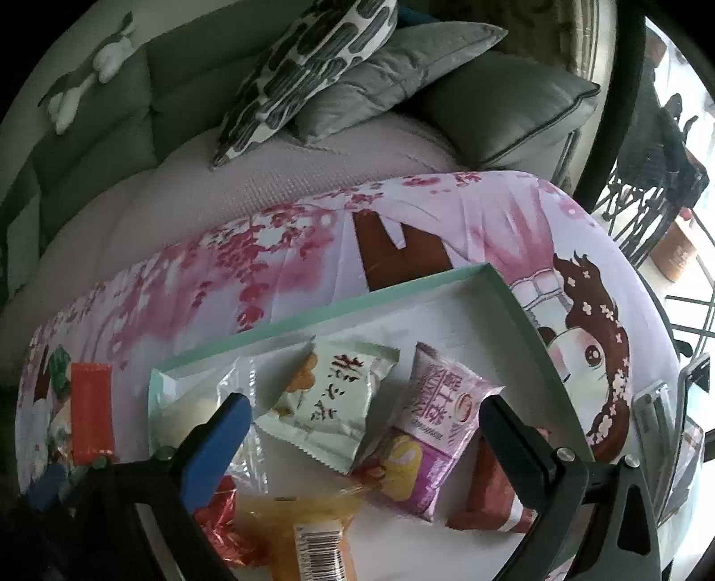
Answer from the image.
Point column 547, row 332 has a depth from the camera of 191 mm.
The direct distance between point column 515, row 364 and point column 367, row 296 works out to 121 mm.
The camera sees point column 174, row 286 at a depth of 253 mm.
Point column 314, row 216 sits 280 mm from the camera.
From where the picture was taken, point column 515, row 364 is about 177 mm away.
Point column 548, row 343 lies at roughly 185 mm from the camera.
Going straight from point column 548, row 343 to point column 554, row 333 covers 13 mm.
